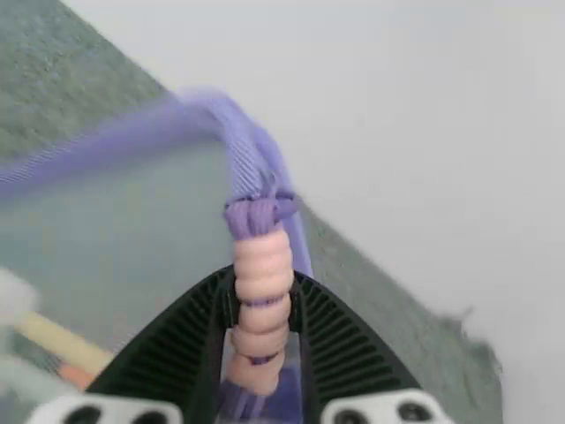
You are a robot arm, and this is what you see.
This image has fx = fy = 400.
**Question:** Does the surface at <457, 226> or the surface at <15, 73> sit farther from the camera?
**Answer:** The surface at <457, 226>

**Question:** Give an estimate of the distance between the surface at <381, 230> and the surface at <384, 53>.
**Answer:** 219 millimeters

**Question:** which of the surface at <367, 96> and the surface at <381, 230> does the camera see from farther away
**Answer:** The surface at <381, 230>

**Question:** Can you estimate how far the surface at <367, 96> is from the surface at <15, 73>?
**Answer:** 336 millimeters

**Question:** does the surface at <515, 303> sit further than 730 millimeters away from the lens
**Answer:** No

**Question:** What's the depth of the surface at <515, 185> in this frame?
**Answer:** 467 millimeters

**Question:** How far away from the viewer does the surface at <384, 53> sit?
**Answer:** 406 millimeters

